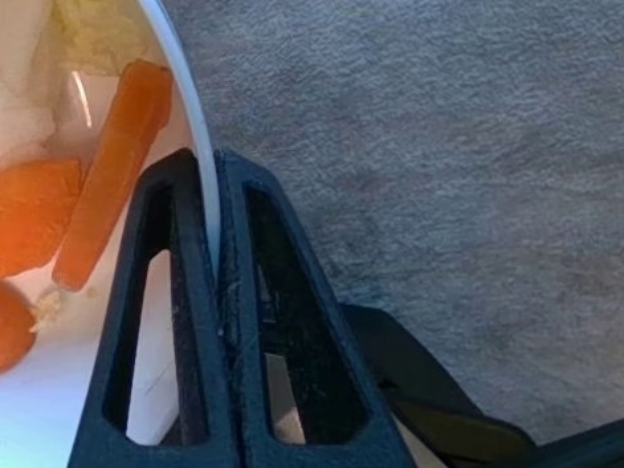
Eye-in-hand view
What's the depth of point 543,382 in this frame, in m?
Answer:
About 0.879 m
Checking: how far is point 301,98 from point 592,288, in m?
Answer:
About 0.318 m
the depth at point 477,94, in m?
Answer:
About 0.759 m
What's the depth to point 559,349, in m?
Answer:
About 0.865 m
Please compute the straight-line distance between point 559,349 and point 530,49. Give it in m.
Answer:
About 0.290 m
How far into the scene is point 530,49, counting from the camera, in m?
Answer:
About 0.744 m
